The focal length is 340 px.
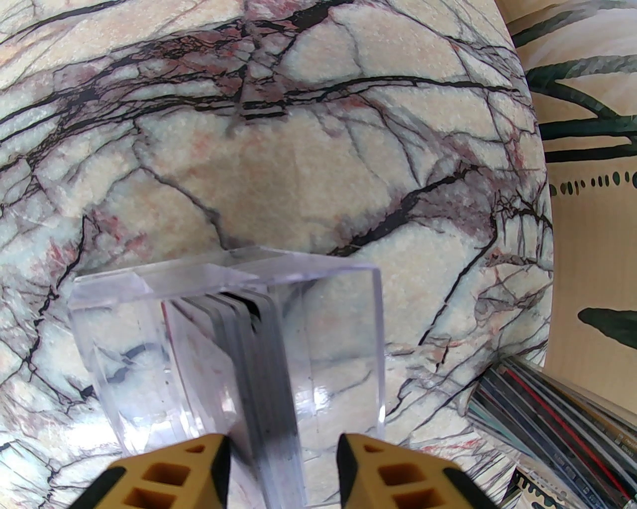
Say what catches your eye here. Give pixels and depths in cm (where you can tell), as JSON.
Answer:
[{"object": "clear case", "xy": [343, 347]}, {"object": "counter", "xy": [298, 173], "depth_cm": 15.0}]

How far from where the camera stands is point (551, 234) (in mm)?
201

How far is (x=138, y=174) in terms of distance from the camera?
13.4cm

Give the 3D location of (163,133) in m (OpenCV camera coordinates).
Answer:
(-0.055, -0.055, 0.134)

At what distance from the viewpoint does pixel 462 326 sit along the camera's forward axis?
0.608ft

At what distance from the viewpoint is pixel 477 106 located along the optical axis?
0.17m

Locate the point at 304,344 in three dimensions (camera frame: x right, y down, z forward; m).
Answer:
(0.008, 0.042, 0.158)

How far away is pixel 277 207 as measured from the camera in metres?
0.15

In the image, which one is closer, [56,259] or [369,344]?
[56,259]

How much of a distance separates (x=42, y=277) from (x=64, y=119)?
7.7cm

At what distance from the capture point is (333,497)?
0.18 m

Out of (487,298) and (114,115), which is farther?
(487,298)

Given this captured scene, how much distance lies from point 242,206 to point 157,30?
10.2 cm

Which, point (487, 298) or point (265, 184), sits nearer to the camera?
point (265, 184)

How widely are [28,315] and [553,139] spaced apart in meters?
0.42

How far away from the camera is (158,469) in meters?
0.07

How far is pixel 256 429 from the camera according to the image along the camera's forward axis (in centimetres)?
8.0

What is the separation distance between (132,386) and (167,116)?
130 millimetres
